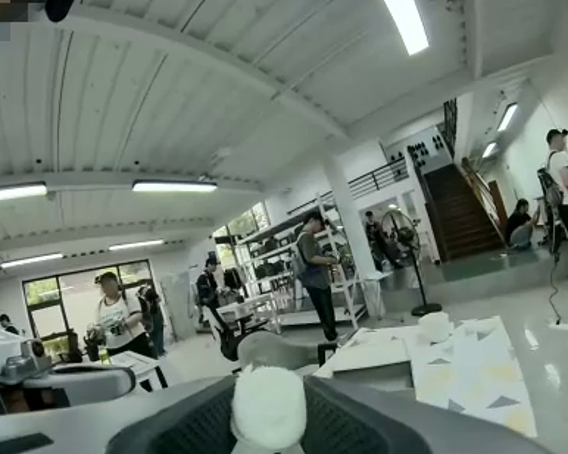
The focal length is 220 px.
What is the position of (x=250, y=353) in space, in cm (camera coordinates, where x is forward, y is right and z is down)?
(96.2, -15.9, 61.2)

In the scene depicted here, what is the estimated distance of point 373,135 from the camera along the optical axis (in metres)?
3.211

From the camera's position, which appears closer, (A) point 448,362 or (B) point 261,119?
(A) point 448,362

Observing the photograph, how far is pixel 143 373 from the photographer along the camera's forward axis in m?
0.837

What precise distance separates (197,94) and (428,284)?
367.4 centimetres

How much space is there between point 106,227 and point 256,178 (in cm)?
323.1

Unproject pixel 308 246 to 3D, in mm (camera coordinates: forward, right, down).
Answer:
(2488, 273, 210)

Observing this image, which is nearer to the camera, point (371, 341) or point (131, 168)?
point (371, 341)

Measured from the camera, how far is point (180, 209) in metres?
4.443

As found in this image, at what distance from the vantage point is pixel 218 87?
80.86 inches

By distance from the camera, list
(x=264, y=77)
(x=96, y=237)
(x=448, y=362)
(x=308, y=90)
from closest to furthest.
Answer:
1. (x=448, y=362)
2. (x=264, y=77)
3. (x=308, y=90)
4. (x=96, y=237)

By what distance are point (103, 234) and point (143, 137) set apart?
9.097 ft

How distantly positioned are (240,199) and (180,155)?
2117mm

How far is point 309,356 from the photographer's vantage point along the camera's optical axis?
1070mm

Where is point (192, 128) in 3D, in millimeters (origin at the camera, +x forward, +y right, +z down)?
(2475, -1055, -1190)

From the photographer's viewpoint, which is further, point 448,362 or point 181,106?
point 181,106

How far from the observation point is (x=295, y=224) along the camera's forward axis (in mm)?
3833

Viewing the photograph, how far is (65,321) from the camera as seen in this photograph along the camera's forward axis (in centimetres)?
380.9

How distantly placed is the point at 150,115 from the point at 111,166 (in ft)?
3.264

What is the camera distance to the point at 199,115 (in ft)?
7.628

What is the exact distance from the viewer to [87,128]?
1741 mm

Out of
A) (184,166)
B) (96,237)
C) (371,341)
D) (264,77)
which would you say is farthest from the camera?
(96,237)

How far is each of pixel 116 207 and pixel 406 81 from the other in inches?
189.27
